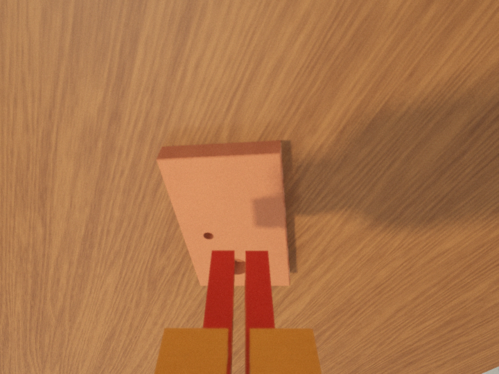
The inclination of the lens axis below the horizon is 48 deg.
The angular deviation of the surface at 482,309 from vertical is 90 deg.
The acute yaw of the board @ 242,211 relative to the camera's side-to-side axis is 83 deg.
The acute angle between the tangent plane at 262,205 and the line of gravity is 90 deg.
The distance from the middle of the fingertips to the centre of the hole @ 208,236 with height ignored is 26 millimetres.
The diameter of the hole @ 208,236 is 5 millimetres.
